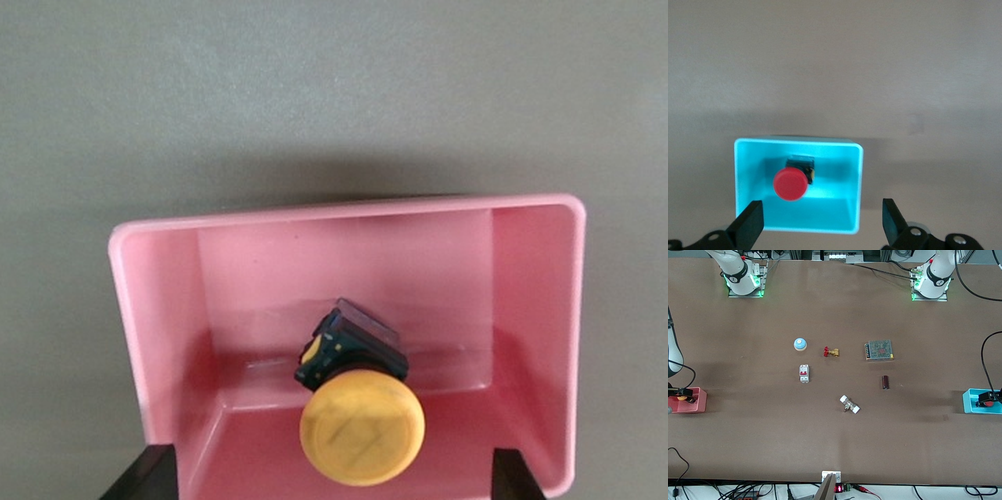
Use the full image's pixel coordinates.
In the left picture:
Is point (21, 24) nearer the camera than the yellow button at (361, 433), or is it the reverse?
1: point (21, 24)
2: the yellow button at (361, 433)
2: the yellow button at (361, 433)
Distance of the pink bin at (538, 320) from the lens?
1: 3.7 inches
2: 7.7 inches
2: 7.7 inches
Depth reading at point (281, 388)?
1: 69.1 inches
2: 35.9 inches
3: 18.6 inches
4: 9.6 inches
4: 9.6 inches
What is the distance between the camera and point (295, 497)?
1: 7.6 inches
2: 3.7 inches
1: 7.6 inches
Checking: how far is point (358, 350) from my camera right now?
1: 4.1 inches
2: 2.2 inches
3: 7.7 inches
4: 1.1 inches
3: 7.7 inches
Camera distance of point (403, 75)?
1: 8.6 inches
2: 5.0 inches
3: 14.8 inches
1: 8.6 inches
